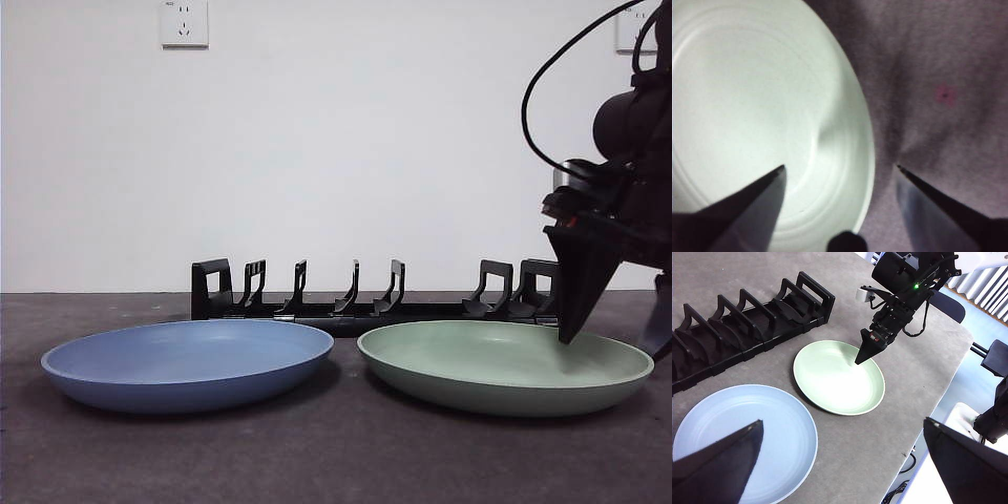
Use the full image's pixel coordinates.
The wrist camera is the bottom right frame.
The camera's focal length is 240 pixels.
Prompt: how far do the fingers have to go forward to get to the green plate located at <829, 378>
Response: 363 mm

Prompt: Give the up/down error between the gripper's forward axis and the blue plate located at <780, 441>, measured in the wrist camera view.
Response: down 160 mm

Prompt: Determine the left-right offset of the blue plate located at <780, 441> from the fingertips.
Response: left 105 mm

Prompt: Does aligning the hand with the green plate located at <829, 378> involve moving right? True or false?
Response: false

